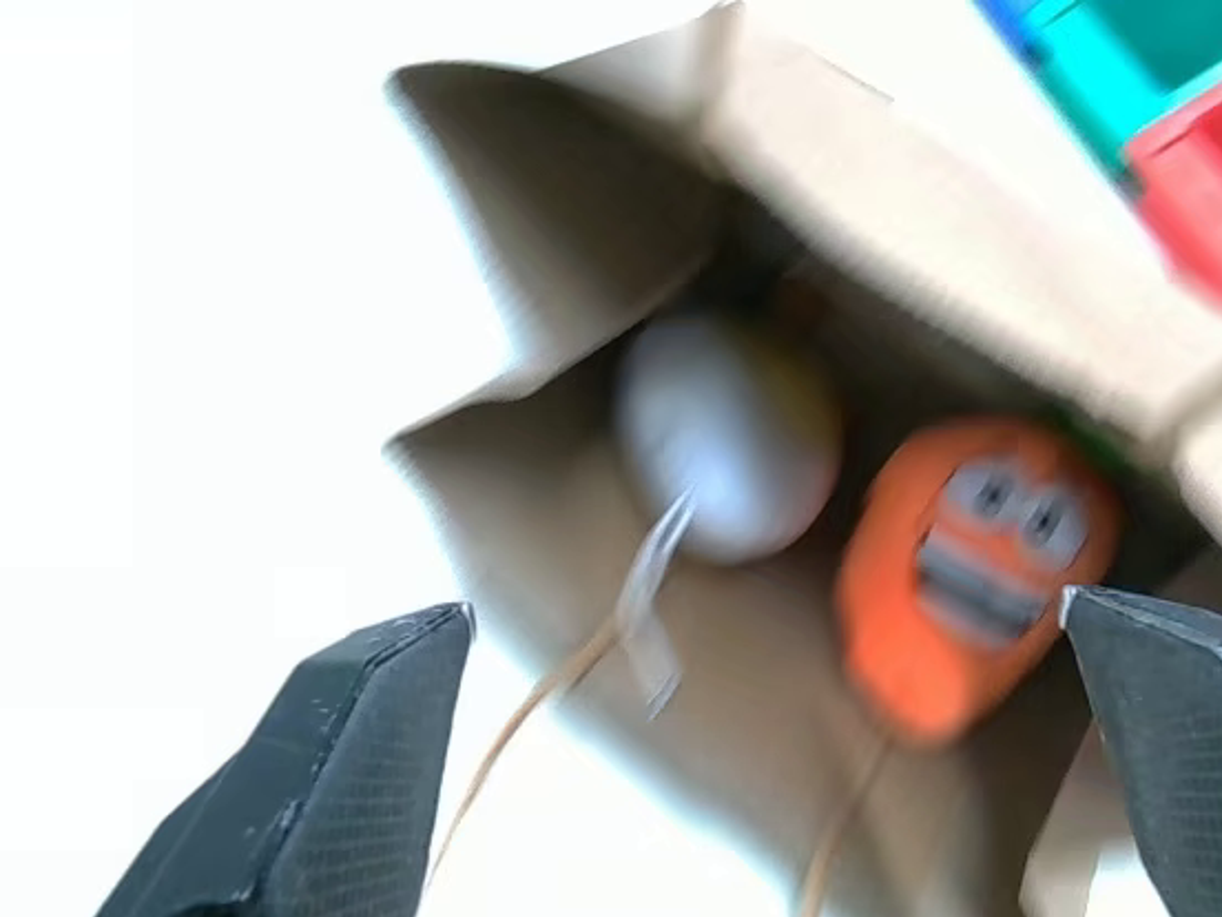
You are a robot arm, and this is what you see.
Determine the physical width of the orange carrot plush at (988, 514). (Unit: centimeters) ~5.0 centimeters
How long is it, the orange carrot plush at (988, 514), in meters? ~0.073 meters
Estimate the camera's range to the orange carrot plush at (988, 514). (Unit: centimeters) ~19.3 centimeters
